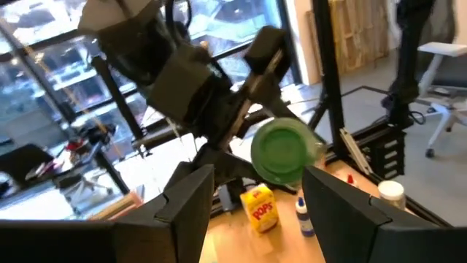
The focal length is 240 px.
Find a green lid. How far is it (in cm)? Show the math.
Location: (286, 145)
Endpoints: (260, 175), (305, 125)
Size in the image = sqrt((305 - 260)**2 + (175 - 125)**2) = 67 px
True size ~ 4.6 cm
Depth = focal length * true size / size in the image = 240 * 4.6 / 67 = 16.5 cm
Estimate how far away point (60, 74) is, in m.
2.980
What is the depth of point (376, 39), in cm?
346.5
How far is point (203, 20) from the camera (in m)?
3.137
